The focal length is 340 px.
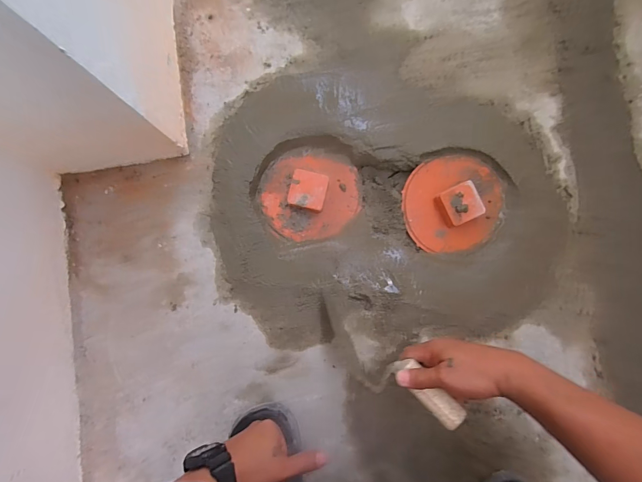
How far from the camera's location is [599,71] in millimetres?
552

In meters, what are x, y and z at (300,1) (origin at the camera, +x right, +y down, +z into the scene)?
(-0.033, -0.393, 0.552)

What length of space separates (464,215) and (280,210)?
28.9 cm

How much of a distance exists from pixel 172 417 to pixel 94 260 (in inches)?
10.62

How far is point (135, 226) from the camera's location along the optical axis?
1.731ft

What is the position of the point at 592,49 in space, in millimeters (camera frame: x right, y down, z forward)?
(449, -317, 556)

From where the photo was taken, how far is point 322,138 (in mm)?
545

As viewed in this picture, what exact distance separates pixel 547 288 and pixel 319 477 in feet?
1.509

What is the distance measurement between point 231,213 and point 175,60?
25.2 centimetres

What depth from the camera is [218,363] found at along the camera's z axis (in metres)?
0.516

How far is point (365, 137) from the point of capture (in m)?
0.537

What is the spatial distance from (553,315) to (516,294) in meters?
0.067

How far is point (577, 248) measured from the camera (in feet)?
1.766

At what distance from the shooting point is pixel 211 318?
0.519 m

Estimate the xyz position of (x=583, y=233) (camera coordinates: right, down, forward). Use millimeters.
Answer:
(421, -12, 540)

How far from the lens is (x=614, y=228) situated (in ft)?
1.918

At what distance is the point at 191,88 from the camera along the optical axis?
1.771 feet

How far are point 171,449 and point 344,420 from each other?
0.865 feet
